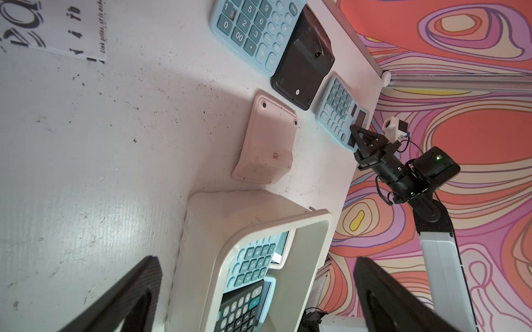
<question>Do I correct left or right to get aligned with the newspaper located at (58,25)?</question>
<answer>Left.</answer>
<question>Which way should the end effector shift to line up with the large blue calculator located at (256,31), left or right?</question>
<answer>Left.</answer>
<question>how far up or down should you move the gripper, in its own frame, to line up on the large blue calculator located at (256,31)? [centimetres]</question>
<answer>Up by 12 centimeters.</answer>
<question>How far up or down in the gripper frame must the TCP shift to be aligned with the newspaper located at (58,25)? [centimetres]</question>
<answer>Up by 11 centimeters.</answer>
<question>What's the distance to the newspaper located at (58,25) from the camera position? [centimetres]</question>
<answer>Around 13 centimeters.</answer>
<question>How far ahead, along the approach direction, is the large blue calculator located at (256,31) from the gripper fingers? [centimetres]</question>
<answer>Around 25 centimeters.</answer>
